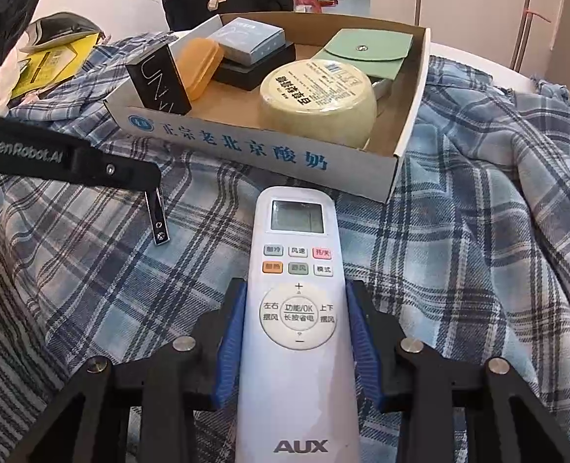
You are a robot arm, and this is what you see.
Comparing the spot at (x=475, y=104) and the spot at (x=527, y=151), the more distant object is the spot at (x=475, y=104).
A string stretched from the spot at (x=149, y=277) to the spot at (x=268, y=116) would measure 0.11 m.
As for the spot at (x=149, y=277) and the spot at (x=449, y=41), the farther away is the spot at (x=449, y=41).
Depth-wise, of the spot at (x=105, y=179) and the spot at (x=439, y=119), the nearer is the spot at (x=105, y=179).
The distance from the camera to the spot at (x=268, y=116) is 0.16 m.
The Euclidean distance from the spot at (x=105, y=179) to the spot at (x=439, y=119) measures 0.23 m.
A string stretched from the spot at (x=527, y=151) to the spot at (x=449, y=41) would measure 1.41 m.
